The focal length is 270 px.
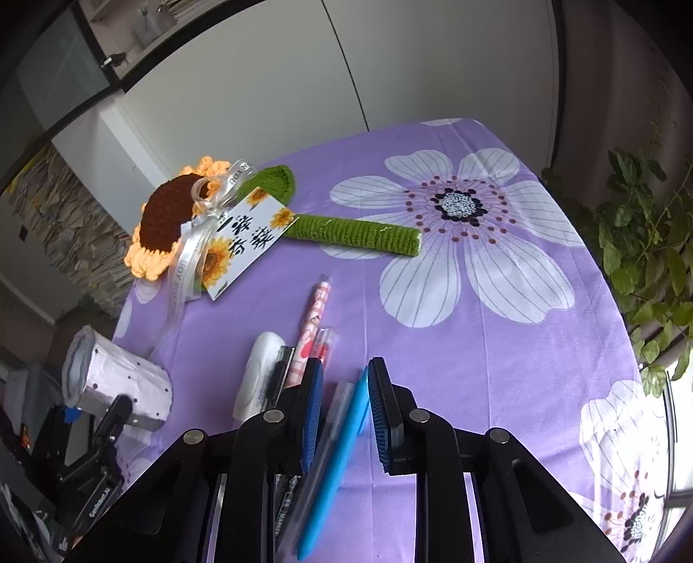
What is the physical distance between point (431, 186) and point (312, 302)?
0.166 metres

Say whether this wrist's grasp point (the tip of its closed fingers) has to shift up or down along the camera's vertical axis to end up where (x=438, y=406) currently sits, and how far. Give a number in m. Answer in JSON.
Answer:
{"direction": "down", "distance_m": 0.030}

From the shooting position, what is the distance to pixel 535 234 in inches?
7.28

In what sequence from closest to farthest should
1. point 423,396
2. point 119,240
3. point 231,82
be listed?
point 423,396
point 231,82
point 119,240

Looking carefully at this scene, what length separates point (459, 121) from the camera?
0.312 metres

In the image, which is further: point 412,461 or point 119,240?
point 119,240

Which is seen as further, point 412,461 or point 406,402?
point 406,402

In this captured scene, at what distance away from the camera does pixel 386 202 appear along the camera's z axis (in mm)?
249

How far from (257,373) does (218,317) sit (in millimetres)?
99

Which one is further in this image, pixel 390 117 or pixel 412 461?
pixel 390 117

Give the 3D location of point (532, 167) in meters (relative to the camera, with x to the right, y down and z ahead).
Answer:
(0.563, -0.384, 0.582)

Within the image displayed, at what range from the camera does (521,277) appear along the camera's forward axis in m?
0.170

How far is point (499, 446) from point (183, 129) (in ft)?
2.441

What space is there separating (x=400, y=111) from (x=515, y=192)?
0.420 meters

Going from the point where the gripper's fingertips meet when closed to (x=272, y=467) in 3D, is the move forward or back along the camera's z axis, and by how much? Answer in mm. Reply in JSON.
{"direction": "back", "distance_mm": 71}

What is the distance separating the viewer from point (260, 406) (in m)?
0.161

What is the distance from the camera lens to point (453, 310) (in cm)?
17.6

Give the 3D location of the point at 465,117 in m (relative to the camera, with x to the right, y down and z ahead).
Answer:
(0.290, -0.429, 0.486)

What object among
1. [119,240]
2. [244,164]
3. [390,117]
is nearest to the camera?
[244,164]

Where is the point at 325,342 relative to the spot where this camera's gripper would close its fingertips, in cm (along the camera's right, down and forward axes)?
(-1.4, -0.4, 5.6)

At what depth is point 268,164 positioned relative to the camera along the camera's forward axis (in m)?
0.385

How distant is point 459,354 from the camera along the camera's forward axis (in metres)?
0.158

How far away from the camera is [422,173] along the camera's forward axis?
262 mm

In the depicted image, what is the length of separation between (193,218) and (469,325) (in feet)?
0.973

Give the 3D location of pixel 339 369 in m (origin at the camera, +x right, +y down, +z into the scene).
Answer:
(-0.003, 0.050, 0.178)

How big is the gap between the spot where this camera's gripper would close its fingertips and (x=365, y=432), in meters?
0.053

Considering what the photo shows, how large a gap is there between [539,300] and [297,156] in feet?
1.222
